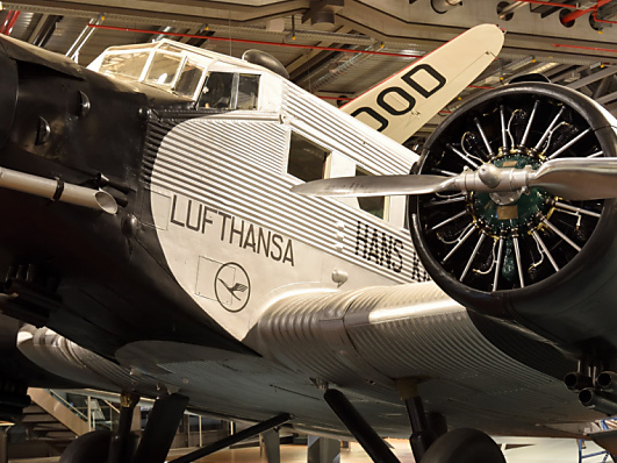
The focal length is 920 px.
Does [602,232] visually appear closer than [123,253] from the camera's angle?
Yes

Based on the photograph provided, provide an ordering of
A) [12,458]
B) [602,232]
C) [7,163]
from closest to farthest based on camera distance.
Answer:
[602,232], [7,163], [12,458]

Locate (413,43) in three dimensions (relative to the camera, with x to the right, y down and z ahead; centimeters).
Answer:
(144, -259, 1274)

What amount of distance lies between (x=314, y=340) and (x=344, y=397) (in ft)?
3.03

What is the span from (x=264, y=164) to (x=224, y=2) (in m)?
5.28

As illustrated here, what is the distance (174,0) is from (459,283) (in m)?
7.43

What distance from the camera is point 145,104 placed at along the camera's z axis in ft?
20.3

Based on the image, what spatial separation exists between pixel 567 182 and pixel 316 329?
231 cm

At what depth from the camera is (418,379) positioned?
6.48 m

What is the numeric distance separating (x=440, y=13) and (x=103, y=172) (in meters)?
7.83

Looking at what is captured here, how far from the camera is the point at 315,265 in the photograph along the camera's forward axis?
7.14 meters

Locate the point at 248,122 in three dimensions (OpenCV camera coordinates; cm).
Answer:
(-44, -80, 679)

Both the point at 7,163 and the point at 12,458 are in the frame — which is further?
the point at 12,458

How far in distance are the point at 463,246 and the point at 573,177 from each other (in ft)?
2.72

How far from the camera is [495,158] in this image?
4.97m

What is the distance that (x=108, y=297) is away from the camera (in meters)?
6.24

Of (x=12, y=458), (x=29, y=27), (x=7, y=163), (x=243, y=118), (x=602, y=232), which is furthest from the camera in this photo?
(x=12, y=458)

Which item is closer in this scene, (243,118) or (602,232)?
(602,232)

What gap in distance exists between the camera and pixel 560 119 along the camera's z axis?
4.92m

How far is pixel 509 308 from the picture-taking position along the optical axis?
4826mm

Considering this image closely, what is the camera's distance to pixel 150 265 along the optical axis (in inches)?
242

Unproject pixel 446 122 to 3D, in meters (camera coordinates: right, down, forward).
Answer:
(0.77, -0.60, 5.12)

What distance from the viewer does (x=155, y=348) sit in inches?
268
